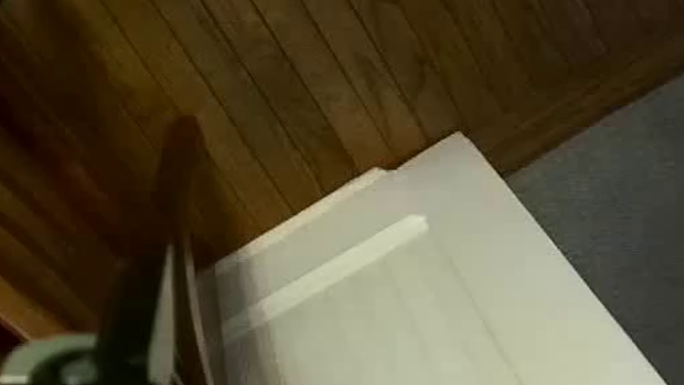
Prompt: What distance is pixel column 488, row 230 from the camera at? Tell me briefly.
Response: About 1.20 meters from the camera.

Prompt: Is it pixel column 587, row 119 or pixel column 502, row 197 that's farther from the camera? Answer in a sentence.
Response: Pixel column 587, row 119 is the more distant one.

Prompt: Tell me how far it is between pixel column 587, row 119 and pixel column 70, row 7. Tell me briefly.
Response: About 0.76 meters apart.

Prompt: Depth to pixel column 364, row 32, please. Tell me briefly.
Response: 1.36 meters or so.

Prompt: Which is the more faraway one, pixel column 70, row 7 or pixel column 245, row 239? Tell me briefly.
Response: Pixel column 245, row 239, by depth.

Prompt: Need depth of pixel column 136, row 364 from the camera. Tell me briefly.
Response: About 0.12 meters.

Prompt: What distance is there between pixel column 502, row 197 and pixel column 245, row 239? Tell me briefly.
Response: ~0.41 meters

